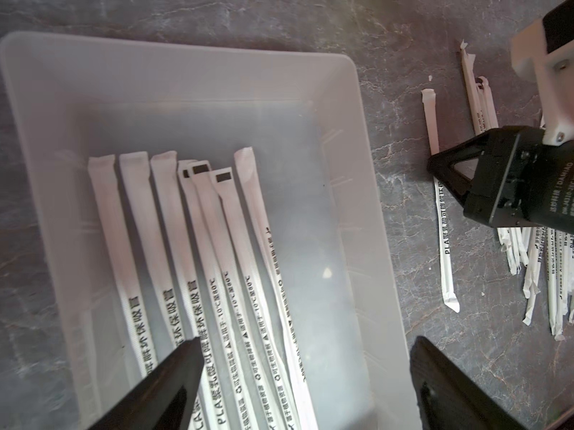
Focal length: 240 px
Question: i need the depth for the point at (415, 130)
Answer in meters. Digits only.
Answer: 0.25

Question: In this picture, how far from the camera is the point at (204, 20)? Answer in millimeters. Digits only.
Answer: 186

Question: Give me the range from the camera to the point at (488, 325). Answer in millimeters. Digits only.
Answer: 278

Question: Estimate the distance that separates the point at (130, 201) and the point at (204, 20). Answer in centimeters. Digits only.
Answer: 14

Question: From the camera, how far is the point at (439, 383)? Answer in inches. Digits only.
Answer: 3

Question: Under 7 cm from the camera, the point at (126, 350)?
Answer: no

